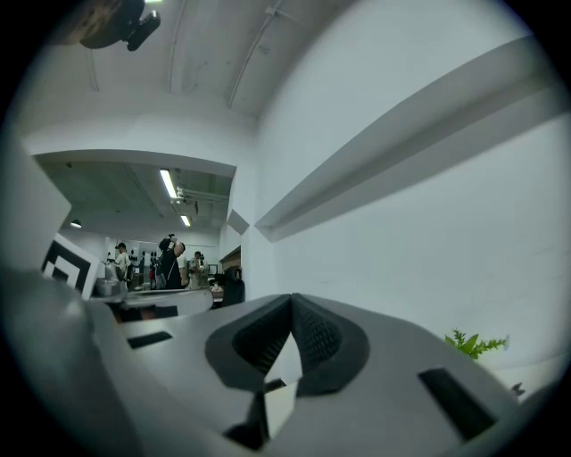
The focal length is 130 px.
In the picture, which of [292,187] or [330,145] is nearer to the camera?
[330,145]

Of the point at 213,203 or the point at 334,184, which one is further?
the point at 213,203

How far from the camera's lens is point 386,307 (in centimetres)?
33.5

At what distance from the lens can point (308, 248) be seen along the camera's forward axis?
70.9 cm

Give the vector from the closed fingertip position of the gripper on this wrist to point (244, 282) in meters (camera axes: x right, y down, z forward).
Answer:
(-0.395, 0.427, 1.002)

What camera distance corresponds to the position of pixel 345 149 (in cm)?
38.9

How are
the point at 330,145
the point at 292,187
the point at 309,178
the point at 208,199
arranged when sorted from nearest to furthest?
the point at 330,145 → the point at 309,178 → the point at 292,187 → the point at 208,199

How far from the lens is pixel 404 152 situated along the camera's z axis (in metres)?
0.316

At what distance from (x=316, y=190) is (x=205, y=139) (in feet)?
4.717

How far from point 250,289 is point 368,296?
0.851 m

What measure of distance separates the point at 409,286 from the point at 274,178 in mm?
842

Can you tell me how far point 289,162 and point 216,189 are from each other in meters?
3.044

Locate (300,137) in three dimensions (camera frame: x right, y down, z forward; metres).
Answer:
(0.050, -0.451, 0.595)

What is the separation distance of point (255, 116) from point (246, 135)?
1.660 feet

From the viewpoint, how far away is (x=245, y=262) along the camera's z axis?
1.122m

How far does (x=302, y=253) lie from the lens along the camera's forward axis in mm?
743

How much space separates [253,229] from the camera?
1.118m

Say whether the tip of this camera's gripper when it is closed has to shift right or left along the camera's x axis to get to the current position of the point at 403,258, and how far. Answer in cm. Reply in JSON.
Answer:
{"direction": "right", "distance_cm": 33.8}

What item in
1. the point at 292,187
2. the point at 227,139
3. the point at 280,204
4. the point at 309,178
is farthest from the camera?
the point at 227,139

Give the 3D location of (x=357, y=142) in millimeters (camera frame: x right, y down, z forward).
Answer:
(212, -272, 356)

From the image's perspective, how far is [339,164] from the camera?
46.0 cm

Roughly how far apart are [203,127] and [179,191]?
2219 millimetres

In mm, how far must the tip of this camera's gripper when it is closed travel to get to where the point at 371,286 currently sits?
429

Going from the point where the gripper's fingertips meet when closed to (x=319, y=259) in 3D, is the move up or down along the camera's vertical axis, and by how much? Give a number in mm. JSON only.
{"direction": "down", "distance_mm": 95}

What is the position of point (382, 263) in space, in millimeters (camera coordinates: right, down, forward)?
(295, 114, 374)

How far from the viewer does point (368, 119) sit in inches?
10.99

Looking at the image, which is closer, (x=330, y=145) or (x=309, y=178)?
(x=330, y=145)
